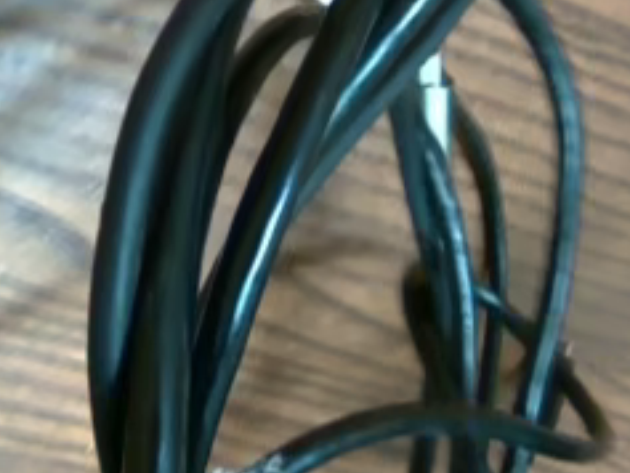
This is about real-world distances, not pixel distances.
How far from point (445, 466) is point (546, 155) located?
9.3 cm

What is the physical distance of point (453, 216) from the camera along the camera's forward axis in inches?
9.23

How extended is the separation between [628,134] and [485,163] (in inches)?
2.29

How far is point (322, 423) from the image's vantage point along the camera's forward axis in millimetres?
229

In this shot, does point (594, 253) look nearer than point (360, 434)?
No

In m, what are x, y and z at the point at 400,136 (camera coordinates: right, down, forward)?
(0.020, -0.024, 0.218)

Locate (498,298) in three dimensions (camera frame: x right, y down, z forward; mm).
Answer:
(51, 18, 258)

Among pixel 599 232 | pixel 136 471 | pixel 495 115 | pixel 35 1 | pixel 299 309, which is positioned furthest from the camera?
pixel 599 232

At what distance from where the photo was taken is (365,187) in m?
0.220

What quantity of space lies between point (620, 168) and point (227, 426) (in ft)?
0.481

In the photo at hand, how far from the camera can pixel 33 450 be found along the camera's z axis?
18.1 cm

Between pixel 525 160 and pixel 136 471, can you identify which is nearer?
pixel 136 471

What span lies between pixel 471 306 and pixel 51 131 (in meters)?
0.127

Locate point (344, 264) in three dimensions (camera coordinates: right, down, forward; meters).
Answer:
(0.006, 0.007, 0.221)

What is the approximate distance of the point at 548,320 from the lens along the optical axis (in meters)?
0.271

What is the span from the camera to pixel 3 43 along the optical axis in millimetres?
159

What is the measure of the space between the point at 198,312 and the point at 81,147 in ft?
0.315

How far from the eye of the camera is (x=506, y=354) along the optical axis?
26.7 centimetres

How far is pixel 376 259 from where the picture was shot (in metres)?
0.227

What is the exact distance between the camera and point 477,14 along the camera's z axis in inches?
9.02

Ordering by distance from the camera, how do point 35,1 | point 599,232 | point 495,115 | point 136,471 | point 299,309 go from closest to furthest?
point 136,471
point 35,1
point 299,309
point 495,115
point 599,232

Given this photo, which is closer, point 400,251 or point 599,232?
point 400,251
